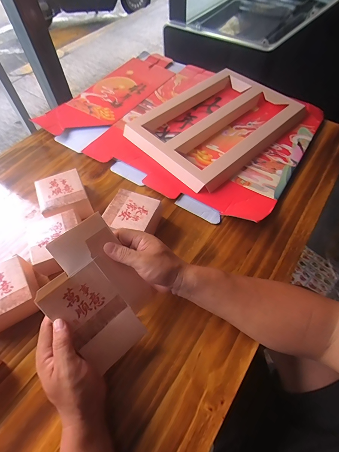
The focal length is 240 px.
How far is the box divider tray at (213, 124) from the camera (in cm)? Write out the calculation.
Edges: (124, 135), (304, 107)
Real span ≈ 45.4 cm
Span in pixels = √((304 - 124)² + (135 - 107)²) = 182 px
Distance = focal length × real span / span in pixels = 240 × 45.4 / 182 = 59.9 cm
